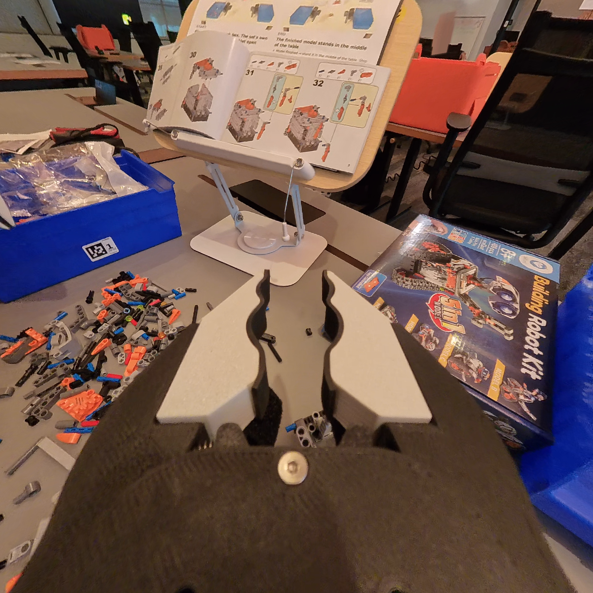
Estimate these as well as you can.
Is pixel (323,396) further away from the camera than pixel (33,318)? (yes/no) no
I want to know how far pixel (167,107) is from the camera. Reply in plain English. Pixel (167,107) sits about 0.354m away.
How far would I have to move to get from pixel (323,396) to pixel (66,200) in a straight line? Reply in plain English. That's roughly 0.537m.
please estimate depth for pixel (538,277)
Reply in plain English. It's 0.356m away.
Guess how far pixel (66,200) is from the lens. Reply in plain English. Close to 0.405m.
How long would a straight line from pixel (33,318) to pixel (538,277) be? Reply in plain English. Looks like 0.702m.
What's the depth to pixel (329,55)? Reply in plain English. I'd estimate 0.303m.
